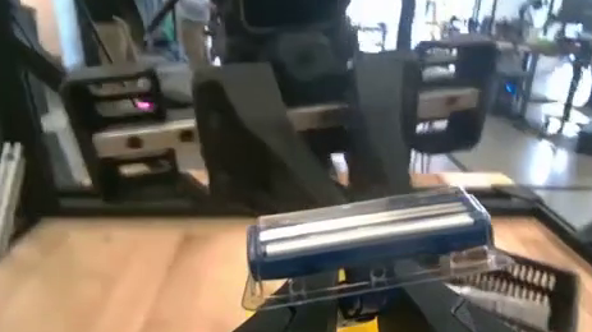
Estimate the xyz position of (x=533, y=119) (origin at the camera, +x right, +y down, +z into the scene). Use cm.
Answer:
(243.3, -47.8, 410.9)

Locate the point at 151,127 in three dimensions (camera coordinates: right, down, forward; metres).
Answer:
(-0.059, -0.016, 0.177)

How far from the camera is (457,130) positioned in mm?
207

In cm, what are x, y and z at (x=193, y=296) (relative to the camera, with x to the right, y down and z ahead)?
(-10.7, 13.8, 43.7)

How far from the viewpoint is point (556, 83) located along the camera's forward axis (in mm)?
3959

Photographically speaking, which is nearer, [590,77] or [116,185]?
[116,185]

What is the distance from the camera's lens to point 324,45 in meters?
0.184

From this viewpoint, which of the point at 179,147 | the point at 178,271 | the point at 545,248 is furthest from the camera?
the point at 545,248

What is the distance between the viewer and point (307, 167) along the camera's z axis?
135 millimetres

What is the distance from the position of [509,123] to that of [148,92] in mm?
4689

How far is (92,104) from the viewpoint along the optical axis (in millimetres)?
170

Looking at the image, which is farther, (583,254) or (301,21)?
(583,254)

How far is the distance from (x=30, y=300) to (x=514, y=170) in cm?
320.2

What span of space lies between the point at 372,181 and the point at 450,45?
3.41 inches

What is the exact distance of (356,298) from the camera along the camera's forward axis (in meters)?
0.082

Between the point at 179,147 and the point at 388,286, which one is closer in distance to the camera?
the point at 388,286

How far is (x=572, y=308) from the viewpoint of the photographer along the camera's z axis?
34.7cm

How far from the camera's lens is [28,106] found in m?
0.536

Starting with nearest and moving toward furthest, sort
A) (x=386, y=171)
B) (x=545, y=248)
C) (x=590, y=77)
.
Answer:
1. (x=386, y=171)
2. (x=545, y=248)
3. (x=590, y=77)

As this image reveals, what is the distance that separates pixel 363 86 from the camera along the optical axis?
16.3 cm

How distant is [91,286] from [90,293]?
0.013m

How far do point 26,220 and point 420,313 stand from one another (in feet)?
2.121

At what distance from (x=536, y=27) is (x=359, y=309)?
472.0 centimetres
